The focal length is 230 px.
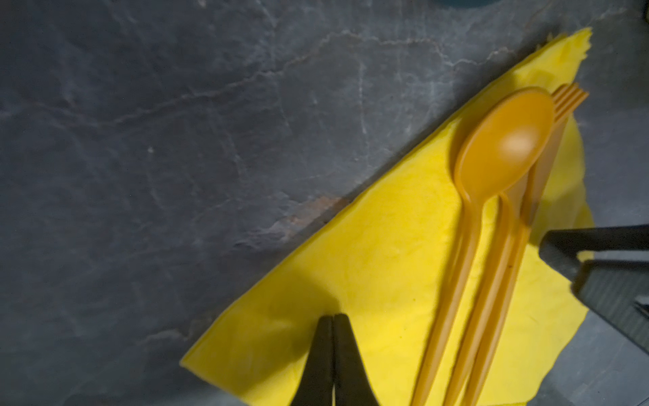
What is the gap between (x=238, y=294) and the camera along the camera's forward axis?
0.082 metres

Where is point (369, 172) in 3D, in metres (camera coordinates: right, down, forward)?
(0.016, -0.010, 0.089)

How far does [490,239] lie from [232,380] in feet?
0.426

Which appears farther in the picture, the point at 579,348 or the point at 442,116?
the point at 579,348

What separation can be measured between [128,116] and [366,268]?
90mm

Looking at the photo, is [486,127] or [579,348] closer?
[486,127]

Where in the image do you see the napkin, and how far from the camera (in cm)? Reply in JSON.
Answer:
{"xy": [351, 263], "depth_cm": 9.1}

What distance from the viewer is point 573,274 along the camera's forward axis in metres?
0.118

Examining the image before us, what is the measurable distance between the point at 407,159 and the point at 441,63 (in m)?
0.037

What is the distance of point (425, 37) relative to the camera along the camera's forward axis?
0.084 m

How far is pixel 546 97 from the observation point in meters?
0.085

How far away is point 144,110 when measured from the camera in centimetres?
6.1

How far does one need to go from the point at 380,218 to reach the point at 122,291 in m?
0.088

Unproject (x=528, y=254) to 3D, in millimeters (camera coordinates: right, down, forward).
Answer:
(115, 29, 130)

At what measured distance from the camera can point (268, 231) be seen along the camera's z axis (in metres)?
0.081

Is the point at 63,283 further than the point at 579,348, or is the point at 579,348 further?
the point at 579,348

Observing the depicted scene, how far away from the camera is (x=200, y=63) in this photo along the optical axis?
6.3cm

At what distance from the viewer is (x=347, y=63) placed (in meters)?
0.077
